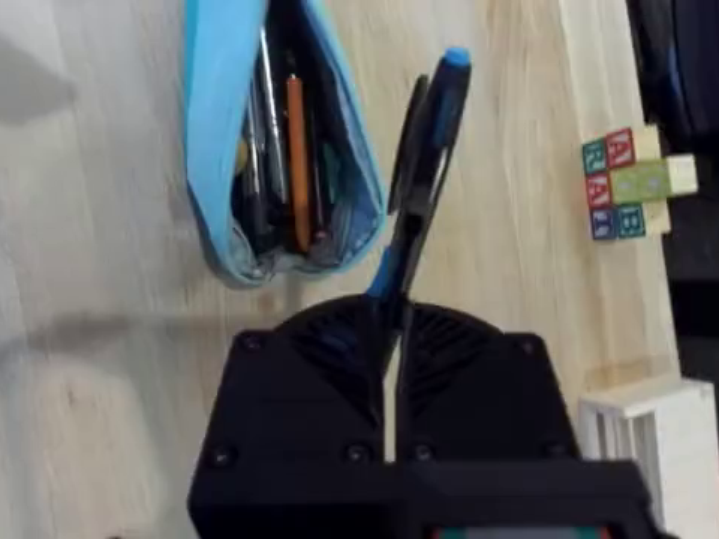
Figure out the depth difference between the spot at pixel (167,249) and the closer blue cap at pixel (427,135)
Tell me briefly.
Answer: 0.242 meters more distance.
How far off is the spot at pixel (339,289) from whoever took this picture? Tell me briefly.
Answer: Estimated at 0.410 meters.
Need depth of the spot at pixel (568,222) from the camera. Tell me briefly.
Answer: 0.492 meters from the camera.
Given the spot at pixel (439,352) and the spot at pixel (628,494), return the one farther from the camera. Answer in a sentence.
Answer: It would be the spot at pixel (439,352).
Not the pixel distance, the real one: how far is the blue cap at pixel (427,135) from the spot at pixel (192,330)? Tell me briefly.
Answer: Best guess: 0.286 meters.
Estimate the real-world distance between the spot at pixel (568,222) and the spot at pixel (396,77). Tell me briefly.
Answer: Best guess: 0.205 meters.
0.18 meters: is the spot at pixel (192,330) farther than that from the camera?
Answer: yes
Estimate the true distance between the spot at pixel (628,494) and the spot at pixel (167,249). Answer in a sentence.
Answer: It comes to 0.334 meters.
